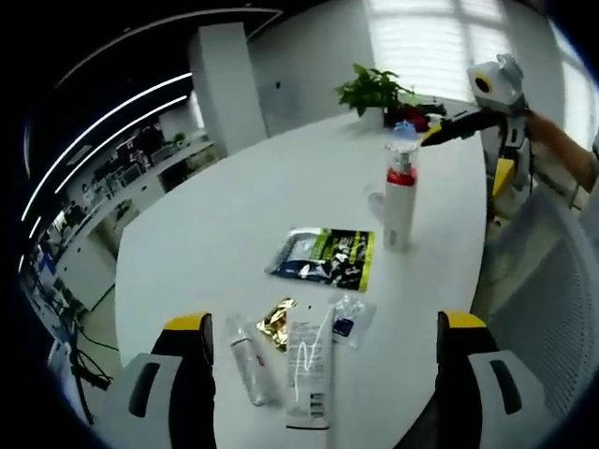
| closer one (the small white bottle at (248, 360), pixel (255, 198)) | the small white bottle at (248, 360) |
| closest to lens, the gold sachet at (276, 323) or the white table at (234, 206) | the gold sachet |
| depth at the potted plant at (374, 89) | 790 millimetres |
| sensor-to-pixel (183, 106) distance | 3495 millimetres |
| measured distance the white tube at (307, 369) to the potted plant at (374, 89) | 1102 millimetres |
| point-to-point distance the gold sachet at (276, 323)–the small white bottle at (248, 360) | 70 millimetres |
| distance camera to pixel (372, 383) | 161 millimetres |
| farther of pixel (466, 143) and the white tube at (307, 369) | pixel (466, 143) |
